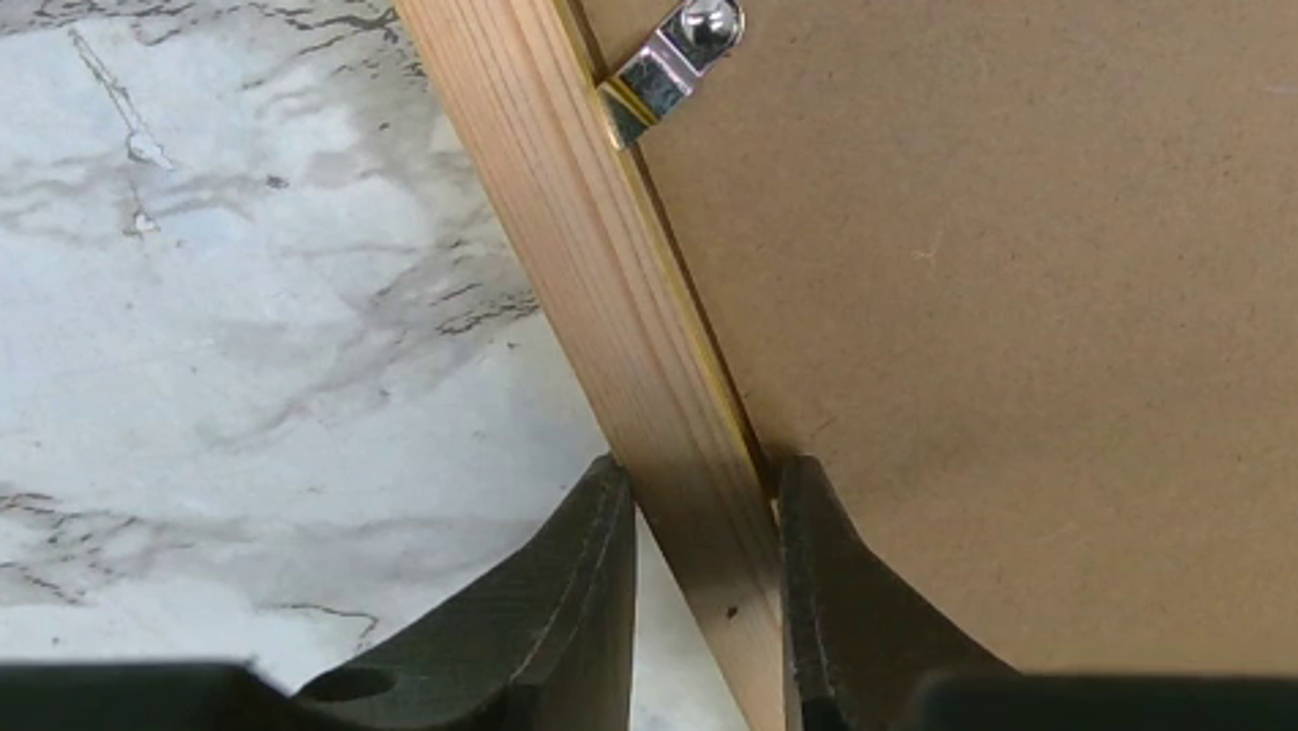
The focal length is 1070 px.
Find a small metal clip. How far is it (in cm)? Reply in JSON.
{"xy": [691, 39], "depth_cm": 12.5}
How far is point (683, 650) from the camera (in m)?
0.086
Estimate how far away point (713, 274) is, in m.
0.138
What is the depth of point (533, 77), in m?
0.117
